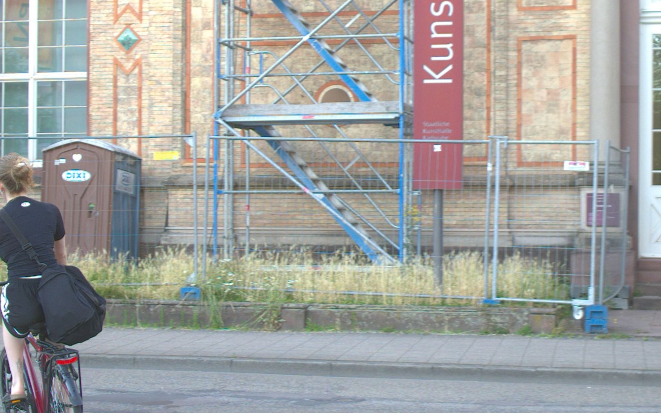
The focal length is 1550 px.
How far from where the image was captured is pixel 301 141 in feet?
74.0

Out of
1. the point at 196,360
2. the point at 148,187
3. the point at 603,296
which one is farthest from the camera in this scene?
the point at 148,187

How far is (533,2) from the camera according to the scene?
2180 centimetres

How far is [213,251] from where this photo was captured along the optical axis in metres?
20.4

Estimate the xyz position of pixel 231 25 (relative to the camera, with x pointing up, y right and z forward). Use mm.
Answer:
(2640, -1455, 22687)

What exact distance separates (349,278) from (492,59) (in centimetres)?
503

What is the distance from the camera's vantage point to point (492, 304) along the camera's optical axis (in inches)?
696

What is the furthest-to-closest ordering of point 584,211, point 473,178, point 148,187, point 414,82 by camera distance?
point 148,187 > point 584,211 > point 414,82 > point 473,178

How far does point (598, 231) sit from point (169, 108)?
6.98 metres

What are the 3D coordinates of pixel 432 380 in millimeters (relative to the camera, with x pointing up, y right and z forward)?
(-1672, 995, 14997)

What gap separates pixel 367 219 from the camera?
2203cm

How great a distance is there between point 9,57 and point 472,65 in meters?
13.5

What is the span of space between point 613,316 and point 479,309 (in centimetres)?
150

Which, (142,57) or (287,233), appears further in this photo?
(142,57)

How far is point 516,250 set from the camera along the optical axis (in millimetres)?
21574

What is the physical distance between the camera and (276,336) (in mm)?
17594

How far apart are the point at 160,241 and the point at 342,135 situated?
3442 millimetres

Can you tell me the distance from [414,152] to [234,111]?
249 centimetres

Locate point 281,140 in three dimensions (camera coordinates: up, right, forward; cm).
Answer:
(78, -59, 1848)

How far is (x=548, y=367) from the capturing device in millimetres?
15049

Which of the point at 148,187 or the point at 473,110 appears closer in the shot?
the point at 473,110

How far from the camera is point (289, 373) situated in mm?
15245

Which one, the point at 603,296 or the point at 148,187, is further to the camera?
the point at 148,187
